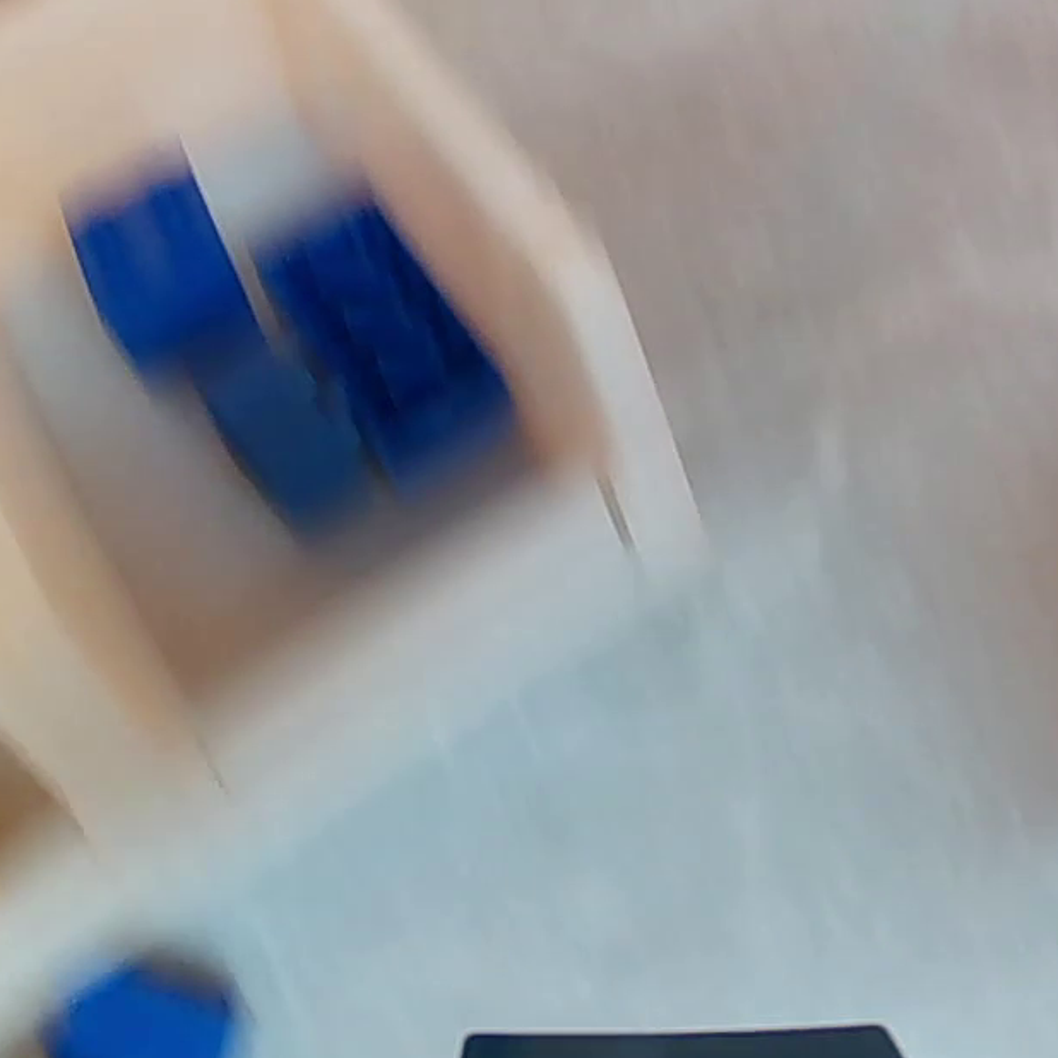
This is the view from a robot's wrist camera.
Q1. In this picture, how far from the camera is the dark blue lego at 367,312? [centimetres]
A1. Approximately 24 cm

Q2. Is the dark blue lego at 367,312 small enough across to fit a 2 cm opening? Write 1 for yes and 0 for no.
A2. 0

